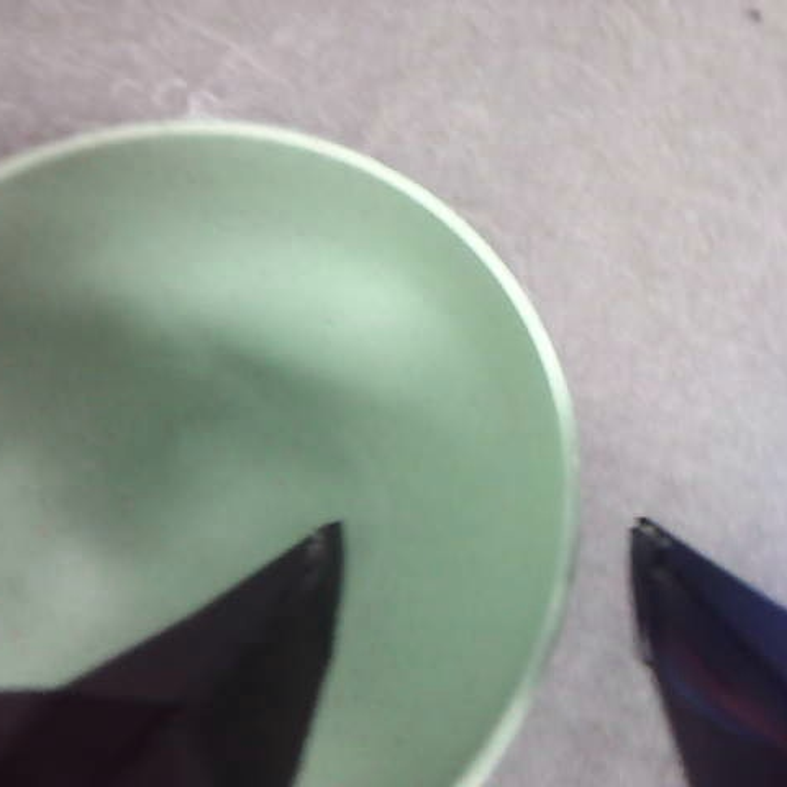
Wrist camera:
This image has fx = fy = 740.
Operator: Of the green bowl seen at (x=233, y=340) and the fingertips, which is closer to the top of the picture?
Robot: The green bowl seen at (x=233, y=340)
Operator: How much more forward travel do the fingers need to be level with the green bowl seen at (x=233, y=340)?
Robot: Around 9.2 cm
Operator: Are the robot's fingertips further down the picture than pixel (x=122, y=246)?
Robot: Yes
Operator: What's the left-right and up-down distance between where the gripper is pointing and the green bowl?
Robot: 7.3 cm to the left, then 1.1 cm up
